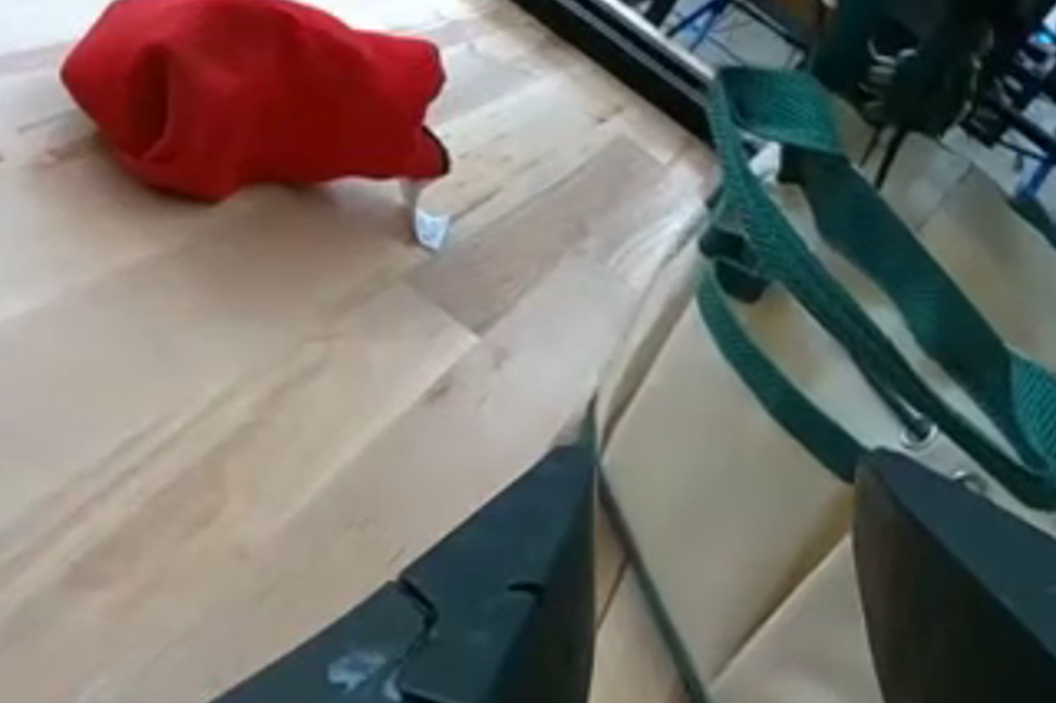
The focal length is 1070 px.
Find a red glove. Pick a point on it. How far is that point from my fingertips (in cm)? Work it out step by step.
Where the fingertips would meet: pixel (729, 515), depth ≈ 11.0 cm
Red glove: pixel (252, 84), depth ≈ 35.3 cm
Forward = object depth − fingertip depth = 35.3 − 11.0 = 24.3 cm
Right of the fingertips ≈ -13.5 cm
Down from the fingertips ≈ -10.0 cm
Straight-line distance = √(forward² + right² + down²) = √(24.3² + (-13.5)² + (-10.0)²) = 29.5 cm
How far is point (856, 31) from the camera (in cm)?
33.8
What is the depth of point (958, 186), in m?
0.344
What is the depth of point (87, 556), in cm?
24.3
